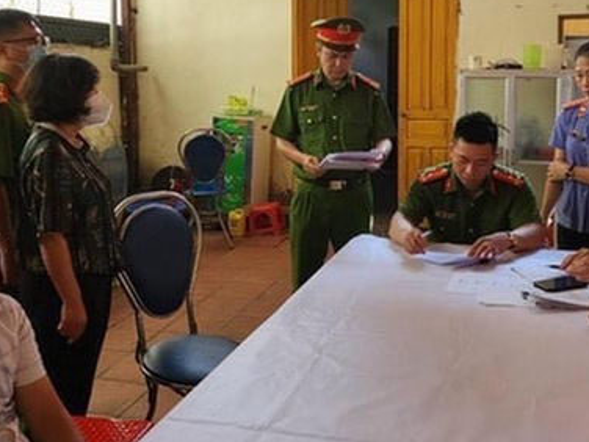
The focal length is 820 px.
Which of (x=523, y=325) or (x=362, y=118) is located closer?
(x=523, y=325)

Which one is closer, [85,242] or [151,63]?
[85,242]

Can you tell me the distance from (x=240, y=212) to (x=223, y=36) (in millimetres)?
1810

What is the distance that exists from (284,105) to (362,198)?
60 cm

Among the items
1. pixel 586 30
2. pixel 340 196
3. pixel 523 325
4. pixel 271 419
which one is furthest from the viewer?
pixel 586 30

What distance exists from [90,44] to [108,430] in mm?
5780

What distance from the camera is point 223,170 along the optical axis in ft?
22.8

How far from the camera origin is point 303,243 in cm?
364

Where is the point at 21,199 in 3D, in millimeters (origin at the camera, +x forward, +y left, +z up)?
(2500, 803, 63)

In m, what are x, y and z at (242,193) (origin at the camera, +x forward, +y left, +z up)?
(7.16, 0.45, 0.24)

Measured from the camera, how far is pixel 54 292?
243 centimetres

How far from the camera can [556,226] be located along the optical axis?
3.45 meters

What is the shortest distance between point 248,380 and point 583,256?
1.16 metres

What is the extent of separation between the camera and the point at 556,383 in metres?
1.62

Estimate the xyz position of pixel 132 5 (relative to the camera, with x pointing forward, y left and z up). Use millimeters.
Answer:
(7867, 1515, 2023)

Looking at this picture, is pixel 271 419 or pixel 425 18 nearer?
pixel 271 419

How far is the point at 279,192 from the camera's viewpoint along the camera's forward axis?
7699 mm

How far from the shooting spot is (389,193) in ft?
27.8

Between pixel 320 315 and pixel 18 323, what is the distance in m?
0.75

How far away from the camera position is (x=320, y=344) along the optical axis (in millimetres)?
1888

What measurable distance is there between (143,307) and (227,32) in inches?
215

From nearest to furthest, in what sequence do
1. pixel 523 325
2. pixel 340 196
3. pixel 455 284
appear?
pixel 523 325, pixel 455 284, pixel 340 196

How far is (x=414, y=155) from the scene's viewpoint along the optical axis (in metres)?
7.11
